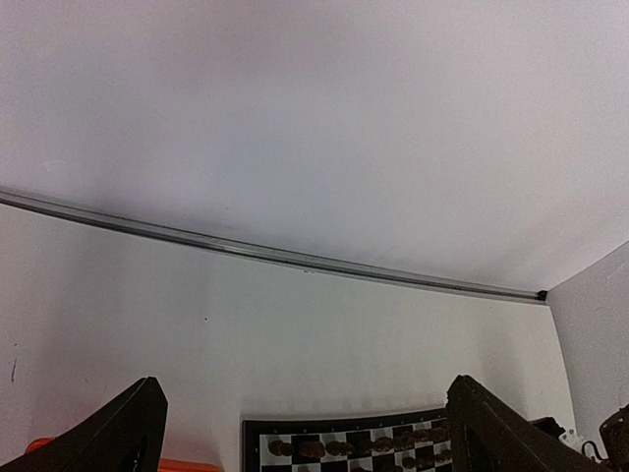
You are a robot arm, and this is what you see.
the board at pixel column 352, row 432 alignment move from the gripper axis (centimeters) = 5 to the right; 25 down
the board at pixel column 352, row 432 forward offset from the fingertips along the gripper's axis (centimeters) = 13
